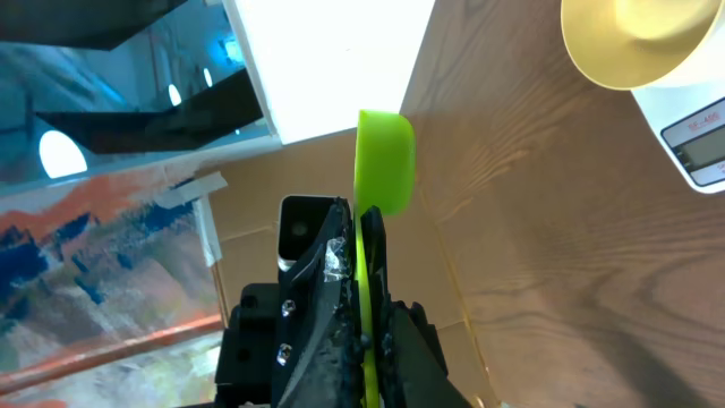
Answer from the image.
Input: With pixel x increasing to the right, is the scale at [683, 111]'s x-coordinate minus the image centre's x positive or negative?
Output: positive
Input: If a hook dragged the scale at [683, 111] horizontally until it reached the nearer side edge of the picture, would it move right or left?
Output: right
